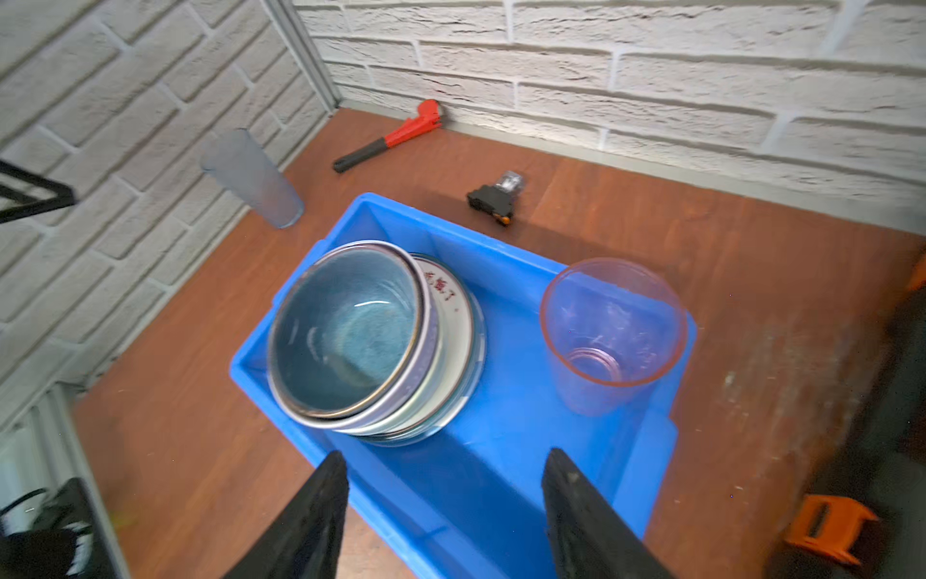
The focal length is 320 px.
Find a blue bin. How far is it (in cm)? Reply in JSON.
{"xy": [448, 495], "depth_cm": 31.1}
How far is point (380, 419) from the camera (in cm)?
25.1
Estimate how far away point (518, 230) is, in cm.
43.5
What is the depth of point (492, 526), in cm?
29.0
